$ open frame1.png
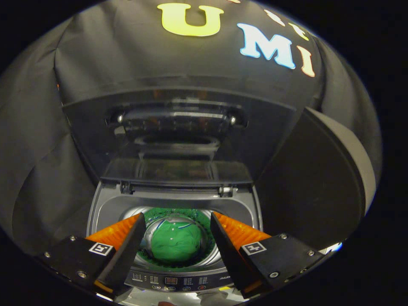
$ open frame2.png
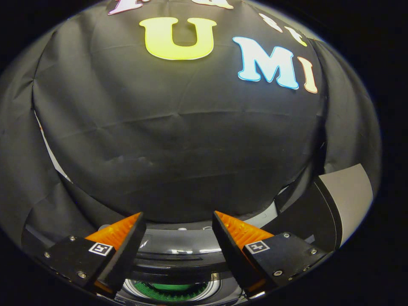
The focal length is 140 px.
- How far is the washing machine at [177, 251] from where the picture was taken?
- Approximately 23.2 cm.
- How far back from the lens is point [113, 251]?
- Approximately 5.4 cm.
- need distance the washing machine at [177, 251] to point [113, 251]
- Approximately 25.0 cm.
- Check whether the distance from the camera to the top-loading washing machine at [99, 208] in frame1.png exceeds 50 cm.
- No.
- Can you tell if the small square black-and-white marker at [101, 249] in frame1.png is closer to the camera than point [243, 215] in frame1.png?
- Yes.
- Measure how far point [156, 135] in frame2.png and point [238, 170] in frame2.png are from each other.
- Approximately 48.9 cm.
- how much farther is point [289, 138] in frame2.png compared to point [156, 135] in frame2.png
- Approximately 17.4 cm.
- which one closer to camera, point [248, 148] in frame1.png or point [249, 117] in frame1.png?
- Point [249, 117] in frame1.png.
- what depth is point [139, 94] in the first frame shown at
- Approximately 15.1 cm.
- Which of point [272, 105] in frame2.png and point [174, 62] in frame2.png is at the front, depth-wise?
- Point [174, 62] in frame2.png.
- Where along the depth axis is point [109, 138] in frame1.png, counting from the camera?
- Approximately 18.8 cm.
